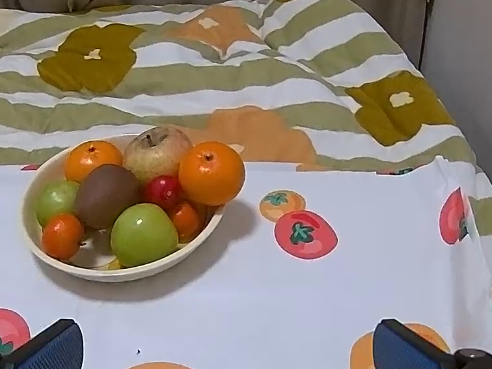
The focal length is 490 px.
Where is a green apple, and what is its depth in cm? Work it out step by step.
Pixel: (142, 234)
Edges: (112, 249), (171, 220)
Apparent size = √((171 - 112)² + (249 - 220)²) = 66 px
Real size ≈ 5.5 cm
Distance from the camera = focal length · real size / apparent size = 490 · 5.5 / 66 = 40.8 cm
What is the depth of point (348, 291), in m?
0.40
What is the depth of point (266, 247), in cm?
44.1
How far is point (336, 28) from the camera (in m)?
1.09
